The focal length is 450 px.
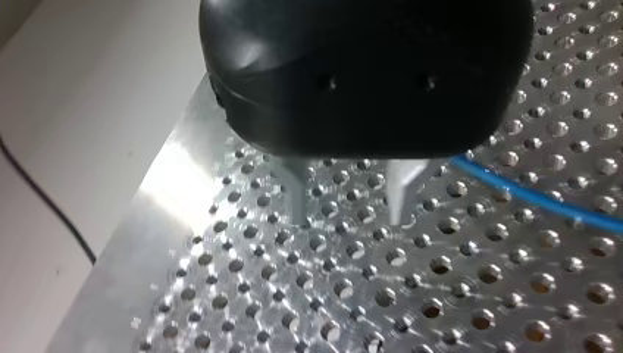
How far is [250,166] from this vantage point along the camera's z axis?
265 mm

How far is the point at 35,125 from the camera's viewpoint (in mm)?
1587

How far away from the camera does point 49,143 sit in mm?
1505

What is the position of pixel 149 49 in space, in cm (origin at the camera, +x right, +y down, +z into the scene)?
(-60.5, -50.0, 163.6)

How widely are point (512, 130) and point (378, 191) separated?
0.072 m

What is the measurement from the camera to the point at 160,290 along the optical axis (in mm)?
236

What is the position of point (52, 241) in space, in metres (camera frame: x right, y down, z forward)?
(-0.716, 0.151, 1.223)

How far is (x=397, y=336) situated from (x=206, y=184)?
143 millimetres

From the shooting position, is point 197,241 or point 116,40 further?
point 116,40

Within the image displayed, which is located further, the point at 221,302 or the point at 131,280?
the point at 131,280

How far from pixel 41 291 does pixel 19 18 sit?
1.487m

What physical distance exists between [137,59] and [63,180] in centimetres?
52.0

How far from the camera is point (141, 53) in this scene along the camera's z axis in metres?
1.632

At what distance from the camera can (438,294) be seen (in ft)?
0.629

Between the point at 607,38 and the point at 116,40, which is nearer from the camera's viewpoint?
the point at 607,38

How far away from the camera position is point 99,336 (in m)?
0.232

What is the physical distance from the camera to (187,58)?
5.024 feet

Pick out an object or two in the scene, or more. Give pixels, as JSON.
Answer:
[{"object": "blue cable", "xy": [537, 199]}]
